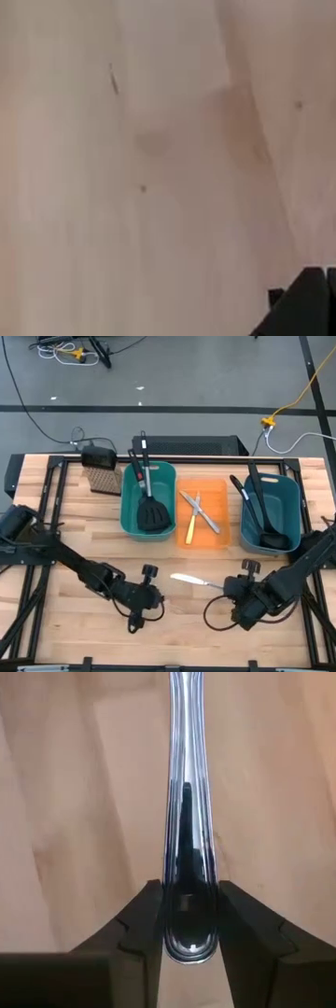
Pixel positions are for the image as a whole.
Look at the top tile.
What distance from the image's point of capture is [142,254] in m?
0.163

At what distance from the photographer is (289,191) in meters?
0.154

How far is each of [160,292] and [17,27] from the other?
13.3 cm

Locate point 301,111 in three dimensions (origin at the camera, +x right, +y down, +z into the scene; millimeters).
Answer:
(44, -19, 165)

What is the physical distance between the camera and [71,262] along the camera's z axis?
171mm

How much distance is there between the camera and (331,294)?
85mm

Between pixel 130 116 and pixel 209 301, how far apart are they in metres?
0.075

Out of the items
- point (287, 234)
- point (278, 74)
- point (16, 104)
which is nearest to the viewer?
point (287, 234)

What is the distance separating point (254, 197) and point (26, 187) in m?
0.082

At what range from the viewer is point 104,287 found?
16.3 centimetres

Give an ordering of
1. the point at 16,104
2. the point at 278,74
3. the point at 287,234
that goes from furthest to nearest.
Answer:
the point at 16,104 > the point at 278,74 > the point at 287,234

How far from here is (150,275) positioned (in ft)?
0.521

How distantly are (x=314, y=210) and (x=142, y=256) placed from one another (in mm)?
55

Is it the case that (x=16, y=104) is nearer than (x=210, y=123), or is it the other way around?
(x=210, y=123)

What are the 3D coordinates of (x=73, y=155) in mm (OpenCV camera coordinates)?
(-32, -4, 191)

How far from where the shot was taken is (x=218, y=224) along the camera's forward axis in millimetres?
158

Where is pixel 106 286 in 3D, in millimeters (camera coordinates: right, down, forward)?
(-18, 37, 163)

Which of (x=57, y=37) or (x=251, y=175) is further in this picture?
(x=57, y=37)

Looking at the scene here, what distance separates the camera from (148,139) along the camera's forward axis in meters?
0.182

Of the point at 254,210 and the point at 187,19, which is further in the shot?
the point at 187,19

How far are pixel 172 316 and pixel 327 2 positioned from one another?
0.122m

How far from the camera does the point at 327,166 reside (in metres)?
0.153

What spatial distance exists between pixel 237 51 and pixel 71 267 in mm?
93
